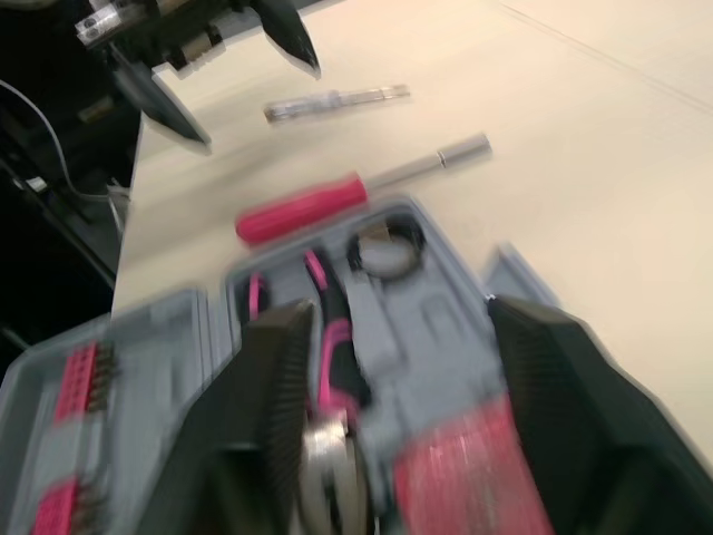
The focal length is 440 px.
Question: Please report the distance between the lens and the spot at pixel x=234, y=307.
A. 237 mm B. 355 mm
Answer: A

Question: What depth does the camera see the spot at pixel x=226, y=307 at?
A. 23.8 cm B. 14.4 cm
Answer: A

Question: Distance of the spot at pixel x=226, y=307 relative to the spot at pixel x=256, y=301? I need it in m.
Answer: 0.020 m

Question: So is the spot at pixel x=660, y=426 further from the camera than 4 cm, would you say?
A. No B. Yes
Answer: B

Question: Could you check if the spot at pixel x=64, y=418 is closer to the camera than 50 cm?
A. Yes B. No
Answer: A

